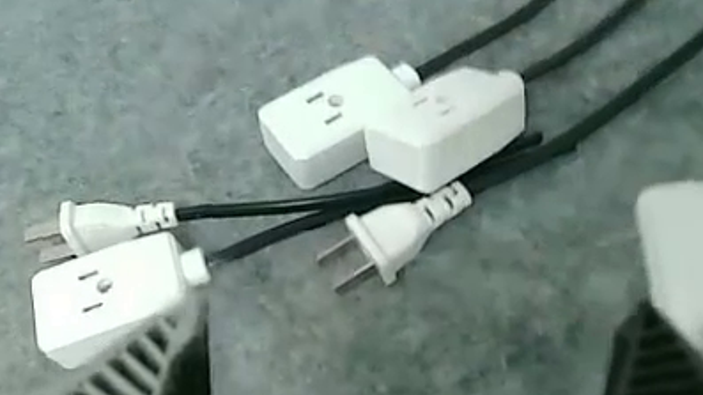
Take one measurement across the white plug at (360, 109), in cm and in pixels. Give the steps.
Actual size: about 5.7 cm
Edges: (271, 155), (419, 79)
Apparent size = sqrt((419 - 271)^2 + (155 - 79)^2) = 166 px
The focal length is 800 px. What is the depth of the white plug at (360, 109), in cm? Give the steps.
Depth = focal length * actual size / apparent size = 800 * 5.7 / 166 = 27.5 cm
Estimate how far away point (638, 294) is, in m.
0.231
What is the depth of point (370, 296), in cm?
24.8
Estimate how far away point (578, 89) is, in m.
0.274
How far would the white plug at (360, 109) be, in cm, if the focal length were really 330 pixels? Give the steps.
Depth = focal length * actual size / apparent size = 330 * 5.7 / 166 = 11.3 cm
